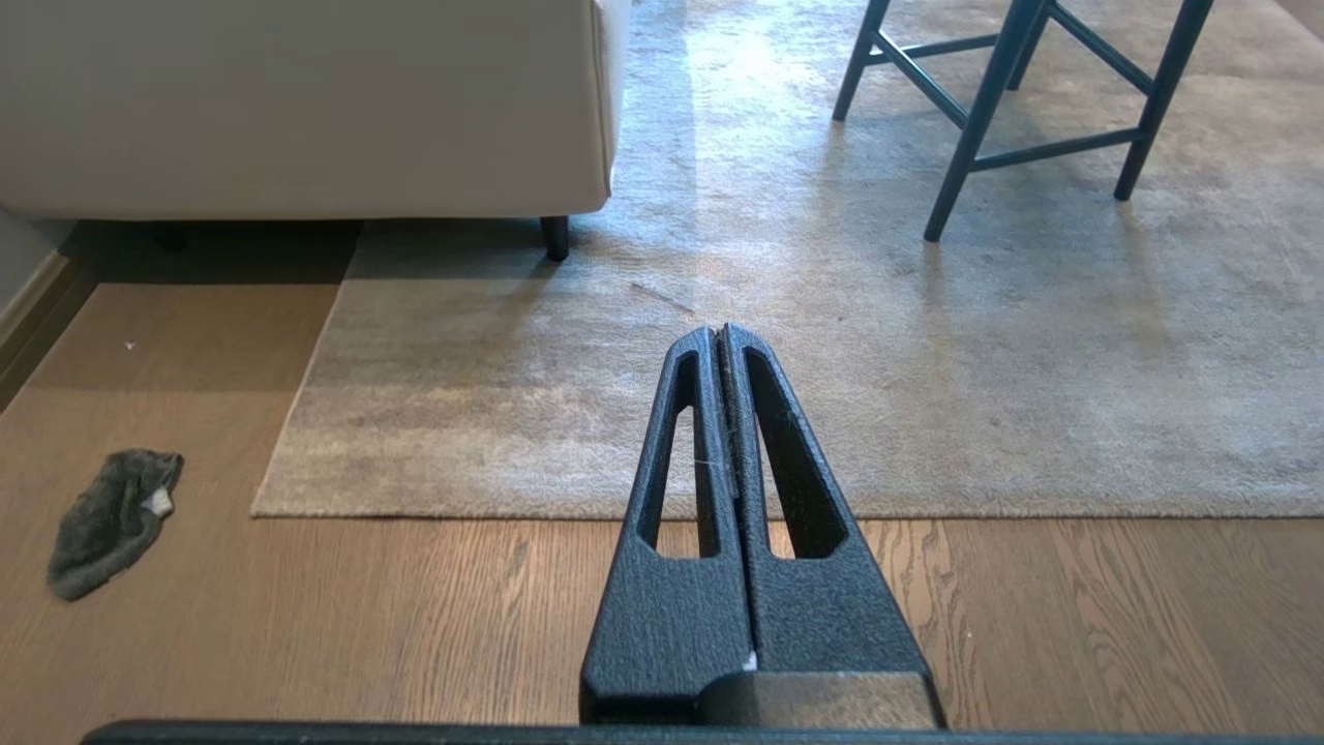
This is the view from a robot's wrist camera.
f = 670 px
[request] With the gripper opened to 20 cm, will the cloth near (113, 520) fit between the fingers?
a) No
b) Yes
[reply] b
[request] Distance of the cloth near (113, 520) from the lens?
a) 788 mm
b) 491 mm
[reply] a
